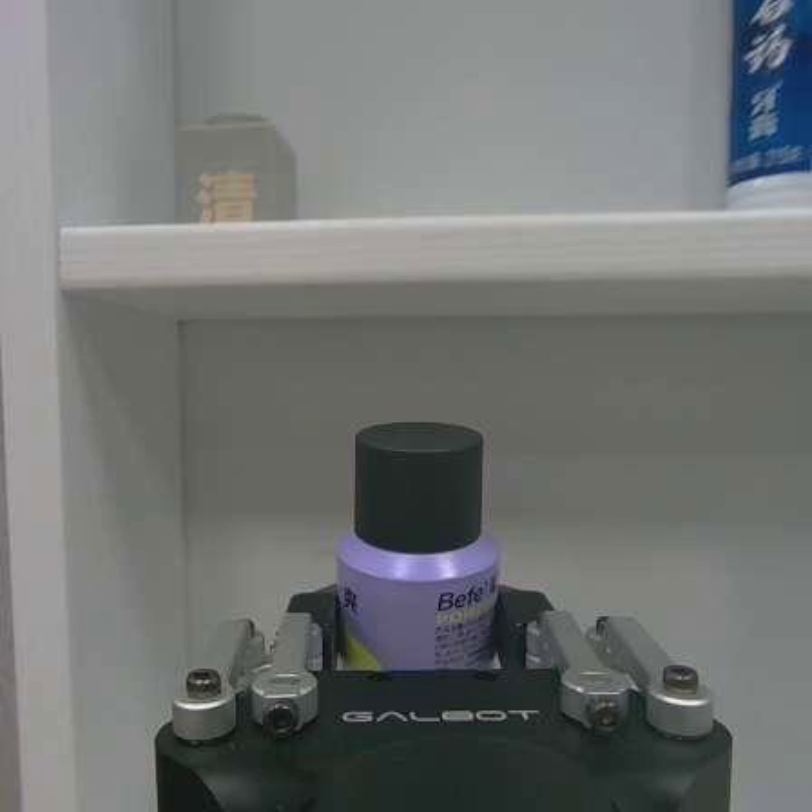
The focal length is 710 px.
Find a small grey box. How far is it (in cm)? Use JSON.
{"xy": [234, 158], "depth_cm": 22.2}
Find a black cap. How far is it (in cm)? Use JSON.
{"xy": [419, 470], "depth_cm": 17.6}
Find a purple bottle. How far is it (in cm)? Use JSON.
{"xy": [419, 562], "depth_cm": 17.9}
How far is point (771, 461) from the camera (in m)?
0.274
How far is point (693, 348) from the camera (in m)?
0.274
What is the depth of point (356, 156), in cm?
27.2
